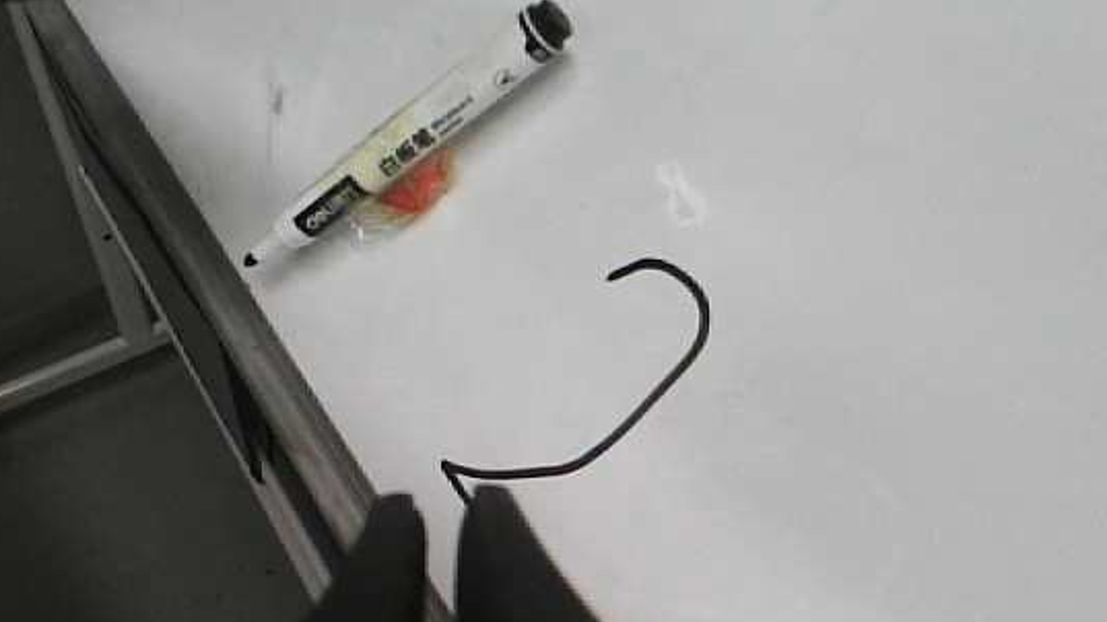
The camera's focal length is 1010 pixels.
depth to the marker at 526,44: 11.0 inches
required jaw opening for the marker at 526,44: 0.6 inches
